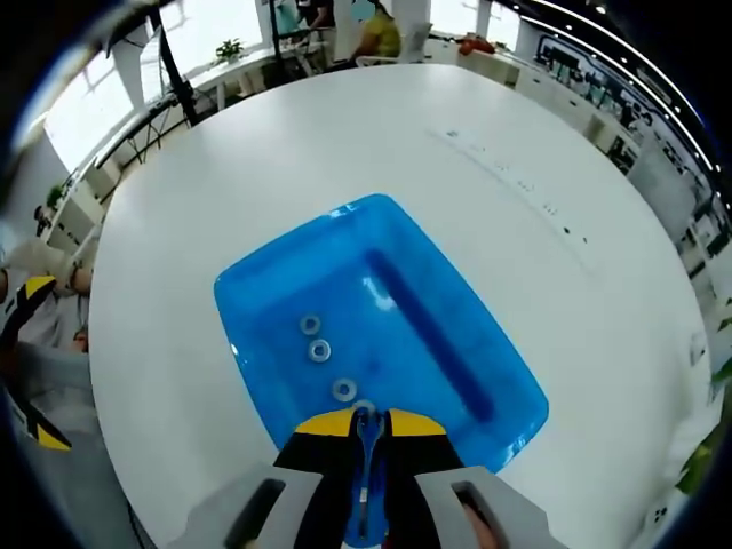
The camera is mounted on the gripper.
Looking through the camera, the blue translucent rectangular plastic container at (458, 332) is about 5.8 inches away.
In camera coordinates, the spot at (371, 281) has a depth of 7.0 inches.
The estimated distance from the blue translucent rectangular plastic container at (458, 332) to the spot at (396, 102) is 16.0 inches.
The distance from the camera to the spot at (387, 105) is 12.6 inches.
From the lens, the spot at (236, 339) is about 4.6 inches away.
The camera's distance to the spot at (396, 102) is greater than its distance to the spot at (486, 200) by 4.3 inches.
Between the spot at (511, 396) and the spot at (270, 104), the lens is nearest to the spot at (511, 396).
